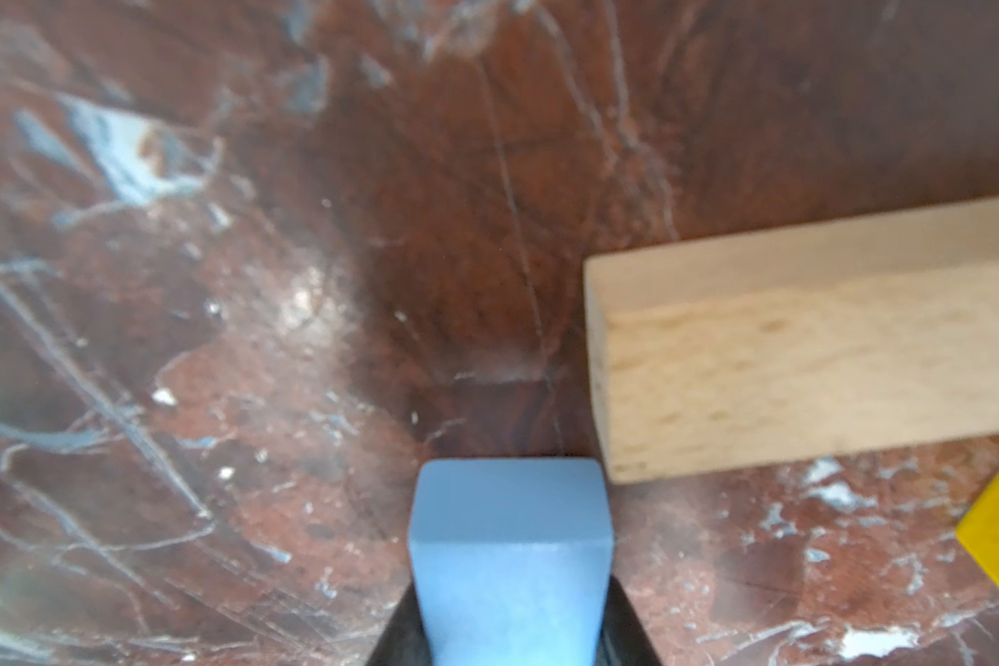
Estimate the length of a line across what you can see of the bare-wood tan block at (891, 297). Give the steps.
True span ≈ 2.7 cm
Opposite edges: (880, 214), (911, 444)
Span in the image = √((911 − 880)² + (444 − 214)²) = 232 px
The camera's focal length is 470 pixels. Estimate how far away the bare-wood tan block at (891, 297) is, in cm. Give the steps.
Distance = focal length × true span ÷ span in the image = 470 × 2.7 ÷ 232 = 5.5 cm
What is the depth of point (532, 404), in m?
0.072
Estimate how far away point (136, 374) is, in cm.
6.6
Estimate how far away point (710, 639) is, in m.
0.113
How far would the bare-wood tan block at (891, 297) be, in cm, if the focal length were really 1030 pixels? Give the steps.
Distance = focal length × true span ÷ span in the image = 1030 × 2.7 ÷ 232 = 12.0 cm
